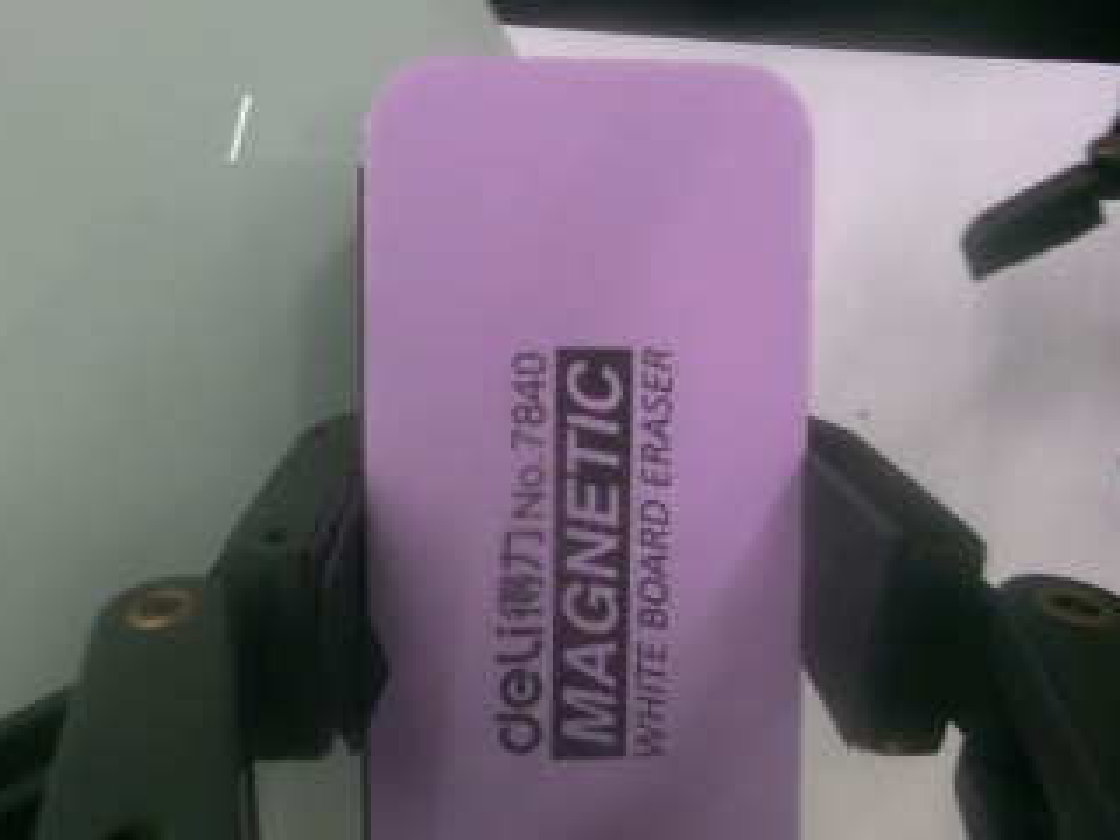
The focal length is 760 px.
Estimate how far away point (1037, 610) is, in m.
0.065
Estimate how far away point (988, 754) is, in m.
0.067
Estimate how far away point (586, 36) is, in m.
0.483
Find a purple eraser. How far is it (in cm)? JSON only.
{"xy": [586, 295], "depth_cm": 8.5}
